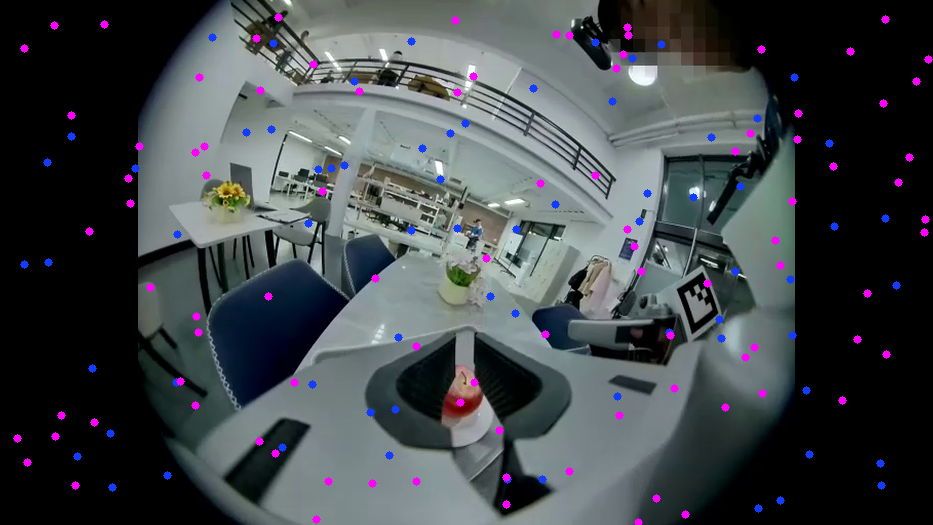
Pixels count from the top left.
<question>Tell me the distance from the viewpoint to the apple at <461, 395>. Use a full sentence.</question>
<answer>The distance between the lens and the apple at <461, 395> is 17 cm.</answer>
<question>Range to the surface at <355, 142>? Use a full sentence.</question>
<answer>The distance from the camera to the surface at <355, 142> is 189 cm.</answer>
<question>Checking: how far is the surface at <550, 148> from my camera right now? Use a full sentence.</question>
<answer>The scene depth at the surface at <550, 148> is 251 cm.</answer>
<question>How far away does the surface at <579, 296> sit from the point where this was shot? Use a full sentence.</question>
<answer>The depth of the surface at <579, 296> is 286 cm.</answer>
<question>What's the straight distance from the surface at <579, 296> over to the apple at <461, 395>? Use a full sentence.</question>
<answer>The apple at <461, 395> lies at a distance from the surface at <579, 296> of about 371 cm.</answer>
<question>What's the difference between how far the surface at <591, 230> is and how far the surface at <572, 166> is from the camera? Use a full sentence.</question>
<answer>Seen from the camera, the surface at <591, 230> lies further off than the surface at <572, 166> by about 78 cm.</answer>
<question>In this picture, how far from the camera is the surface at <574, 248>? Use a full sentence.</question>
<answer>Measured from the camera, the surface at <574, 248> is 356 cm away.</answer>
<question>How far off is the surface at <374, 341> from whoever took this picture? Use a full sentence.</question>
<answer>In camera coordinates, the surface at <374, 341> has a depth of 28 cm.</answer>
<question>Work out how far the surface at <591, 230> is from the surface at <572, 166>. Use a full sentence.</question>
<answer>The 3D distance between the surface at <591, 230> and the surface at <572, 166> comes to 179 cm.</answer>
